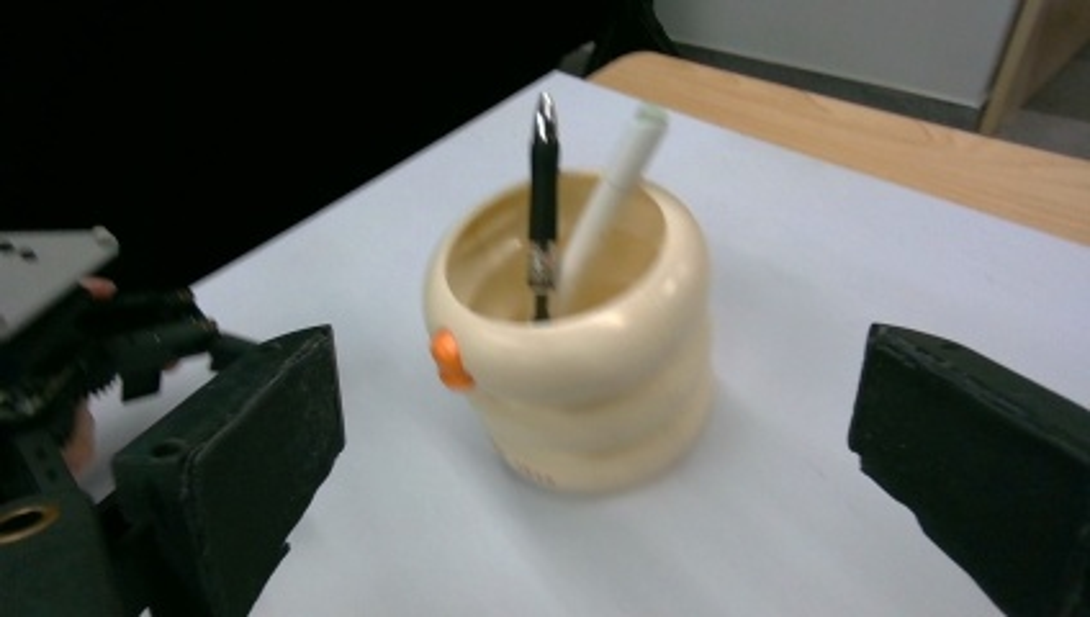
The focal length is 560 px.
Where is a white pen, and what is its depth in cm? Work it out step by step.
Position in the image: (623, 173)
Edge pixels: (555, 291), (659, 108)
Span in the image = √((659 − 555)² + (291 − 108)²) = 210 px
Physical span ≈ 7.8 cm
Depth = focal length × physical span ÷ span in the image = 560 × 7.8 ÷ 210 = 20.8 cm
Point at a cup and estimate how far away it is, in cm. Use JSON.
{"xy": [584, 384], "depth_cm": 16.8}
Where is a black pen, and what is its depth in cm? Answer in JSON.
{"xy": [543, 145], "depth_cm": 20.1}
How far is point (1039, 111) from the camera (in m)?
1.216
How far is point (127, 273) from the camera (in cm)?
102.6
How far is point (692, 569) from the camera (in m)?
0.204
